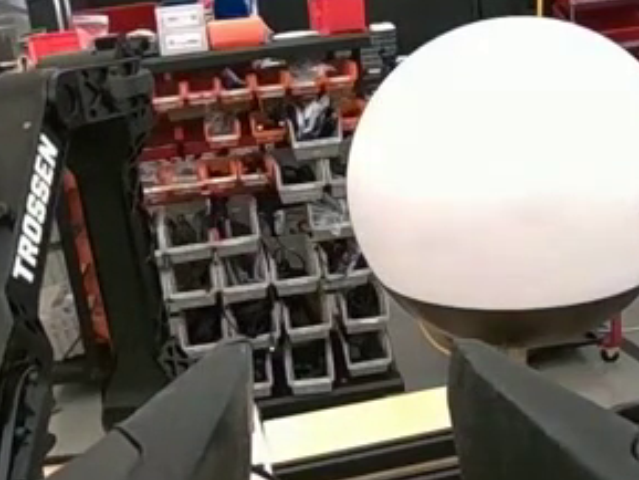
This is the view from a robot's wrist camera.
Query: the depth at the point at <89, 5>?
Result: about 3.44 m
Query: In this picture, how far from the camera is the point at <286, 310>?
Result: about 2.27 m
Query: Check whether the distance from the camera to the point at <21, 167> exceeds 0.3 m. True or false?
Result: true
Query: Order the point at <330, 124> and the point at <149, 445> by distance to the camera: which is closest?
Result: the point at <149, 445>
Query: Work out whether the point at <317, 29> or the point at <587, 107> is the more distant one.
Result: the point at <317, 29>
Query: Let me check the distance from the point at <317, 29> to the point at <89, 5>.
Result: about 1.75 m
